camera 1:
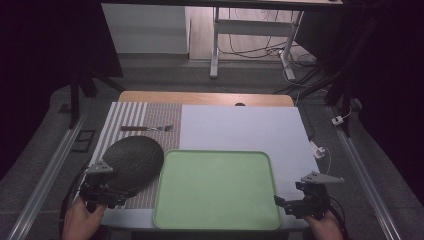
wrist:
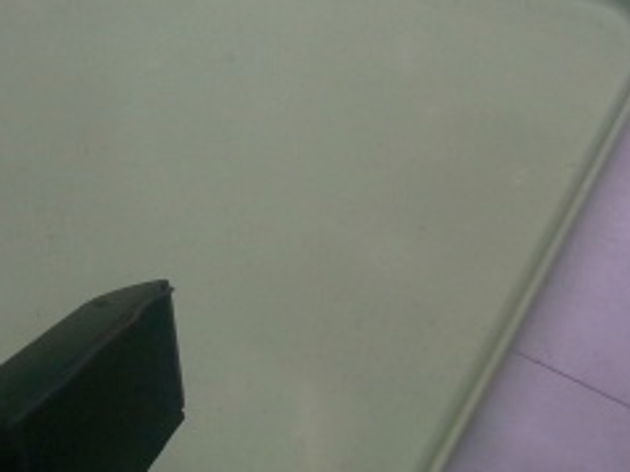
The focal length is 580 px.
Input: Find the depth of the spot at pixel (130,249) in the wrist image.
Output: approximately 23.0 cm
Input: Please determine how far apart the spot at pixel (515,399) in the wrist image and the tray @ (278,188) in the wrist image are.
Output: approximately 11.6 cm
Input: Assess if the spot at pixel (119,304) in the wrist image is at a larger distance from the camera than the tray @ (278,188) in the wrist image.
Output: no
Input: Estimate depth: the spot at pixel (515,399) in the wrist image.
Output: approximately 16.1 cm
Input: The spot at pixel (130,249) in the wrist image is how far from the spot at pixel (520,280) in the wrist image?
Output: approximately 14.5 cm
